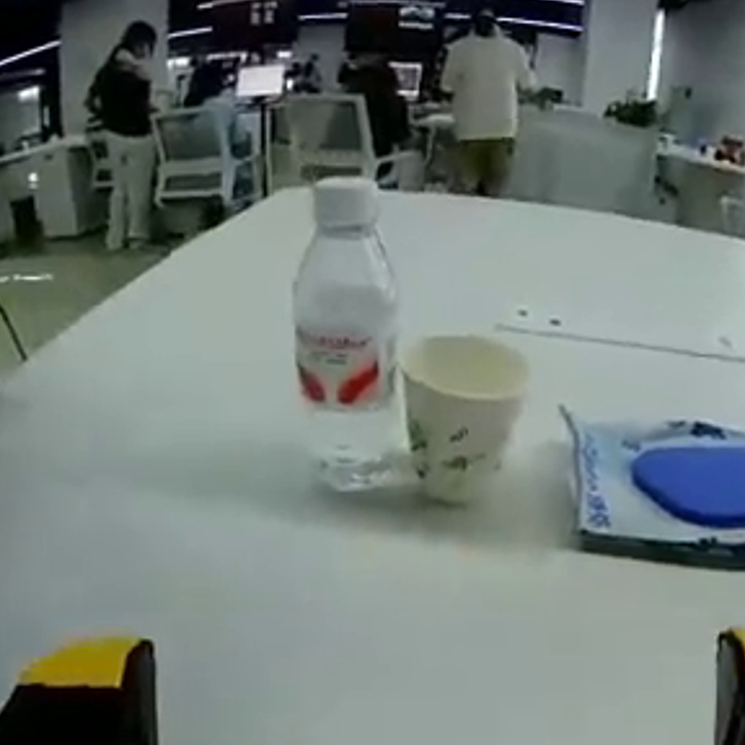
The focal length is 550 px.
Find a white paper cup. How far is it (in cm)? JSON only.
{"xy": [485, 368], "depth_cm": 31.2}
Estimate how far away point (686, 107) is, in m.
4.886
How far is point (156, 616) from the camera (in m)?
0.235
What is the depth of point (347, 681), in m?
0.221
